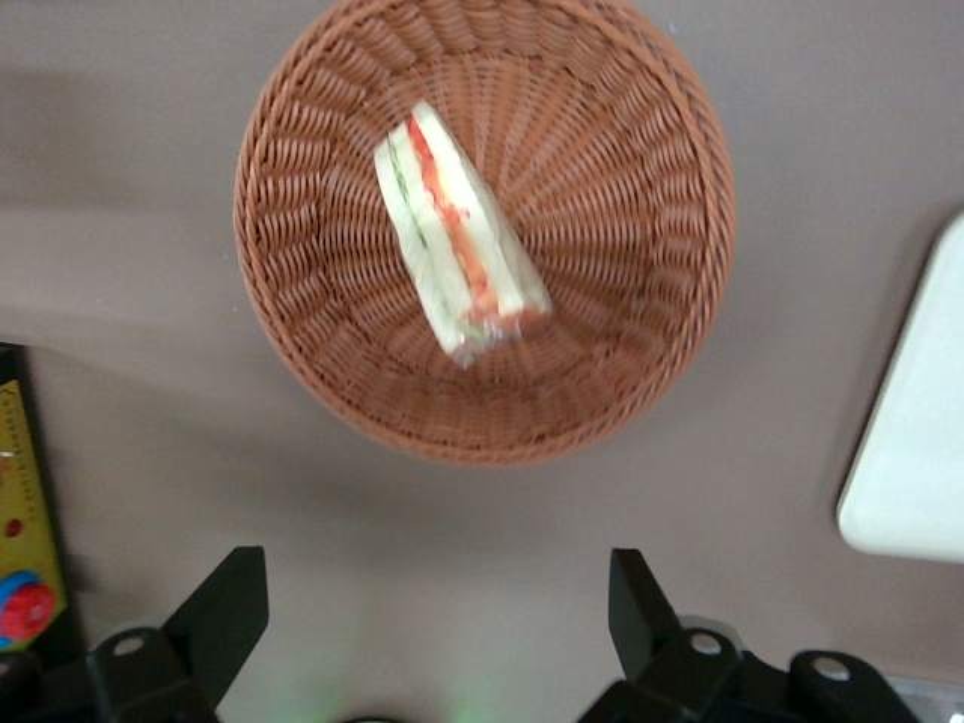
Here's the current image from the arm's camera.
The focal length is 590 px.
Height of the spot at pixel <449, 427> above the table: 4.0 centimetres.
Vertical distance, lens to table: 39.6 centimetres.
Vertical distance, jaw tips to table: 26.6 centimetres.
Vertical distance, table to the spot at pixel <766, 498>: 0.0 centimetres.
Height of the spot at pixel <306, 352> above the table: 4.7 centimetres.
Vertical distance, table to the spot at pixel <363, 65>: 2.8 centimetres.
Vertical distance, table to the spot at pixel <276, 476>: 0.0 centimetres.
